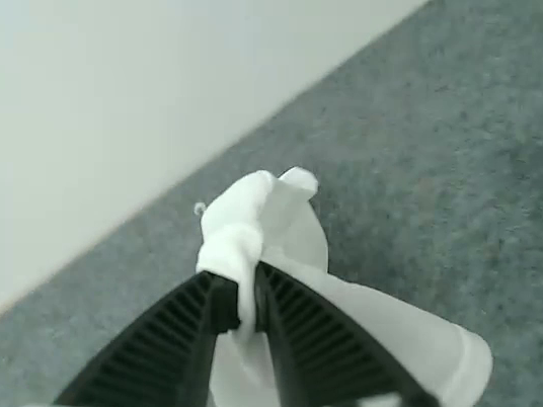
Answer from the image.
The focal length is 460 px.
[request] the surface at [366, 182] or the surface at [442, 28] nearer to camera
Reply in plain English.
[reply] Of the two, the surface at [366, 182] and the surface at [442, 28], the one nearest the camera is the surface at [366, 182].
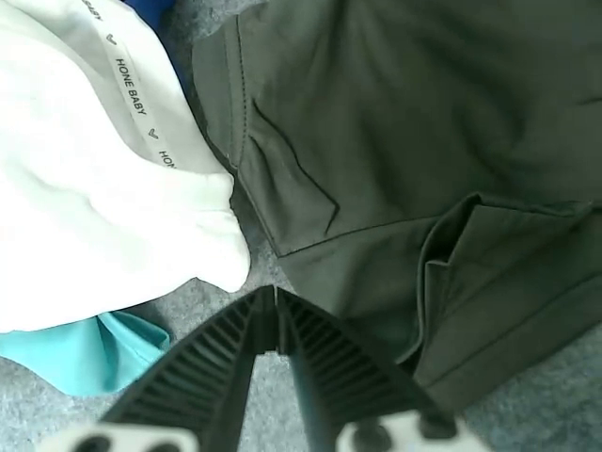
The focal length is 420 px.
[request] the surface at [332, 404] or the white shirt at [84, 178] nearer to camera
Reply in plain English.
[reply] Of the two, the surface at [332, 404] and the white shirt at [84, 178], the one nearest the camera is the surface at [332, 404].
